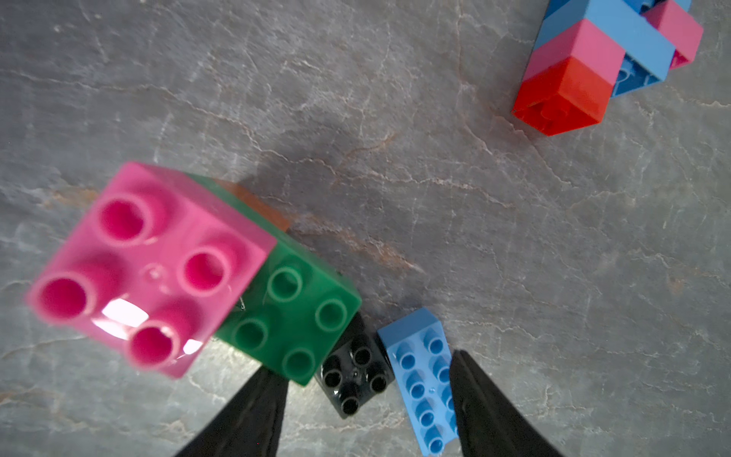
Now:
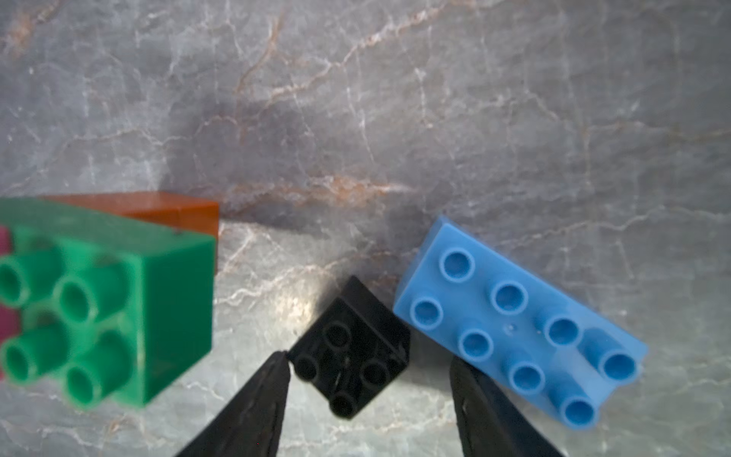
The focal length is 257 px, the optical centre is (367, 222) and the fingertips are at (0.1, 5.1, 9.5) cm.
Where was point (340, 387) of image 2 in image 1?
[353, 390]
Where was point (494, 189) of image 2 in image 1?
[462, 290]
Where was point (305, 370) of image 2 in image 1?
[333, 380]
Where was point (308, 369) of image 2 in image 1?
[335, 379]
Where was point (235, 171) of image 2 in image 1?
[315, 205]
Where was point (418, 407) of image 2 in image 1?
[370, 414]
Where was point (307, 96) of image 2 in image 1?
[390, 187]
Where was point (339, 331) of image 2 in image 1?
[365, 353]
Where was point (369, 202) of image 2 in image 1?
[398, 269]
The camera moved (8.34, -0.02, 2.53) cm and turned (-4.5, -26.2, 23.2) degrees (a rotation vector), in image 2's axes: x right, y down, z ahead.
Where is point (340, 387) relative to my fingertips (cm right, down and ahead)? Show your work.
Same point in image 1: (353, 390)
Lens distortion: small
Without the rotation = (353, 390) rotated by (4.5, 26.2, -23.2) degrees = (545, 351)
Parallax in x = 545 - 340 = 205 px
Pixels from centre = 545 - 367 = 178 px
Depth = (focal length * move right - pixels from centre * move ahead) / parallax = (257 * 8.34 - 178 * 2.53) / 205 = (2143.38 - 450.34) / 205 = 1693.04 / 205 = 8.3 cm
Right of the camera ≈ -0.9 cm
Down from the camera ≈ 5.0 cm
Offset = (right, down, depth) - fingertips = (-0.9, 5.0, 8.3) - (0.1, 5.1, 9.5) = (-1.0, -0.1, -1.2) cm
Is that point where the fingertips would close? yes
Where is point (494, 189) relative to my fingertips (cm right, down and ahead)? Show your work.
Same point in image 1: (462, 290)
Lens distortion: small
Without the rotation = (462, 290) rotated by (4.5, 26.2, -23.2) degrees = (657, 203)
Parallax in x = 657 - 494 = 163 px
Pixels from centre = 657 - 367 = 290 px
Depth = (focal length * move right - pixels from centre * move ahead) / parallax = (257 * 8.34 - 290 * 2.53) / 163 = (2143.38 - 733.7) / 163 = 1409.68 / 163 = 8.6 cm
Right of the camera = (x - centre x) * depth / focal length = (494 - 367) * 8.6 / 257 = 4.2 cm
Down from the camera = (y - centre y) * depth / focal length = (189 - 222) * 8.6 / 257 = -1.1 cm
Offset = (right, down, depth) - fingertips = (4.2, -1.1, 8.6) - (0.1, 5.1, 9.5) = (4.1, -6.2, -0.9) cm
Is that point where the fingertips would close? no
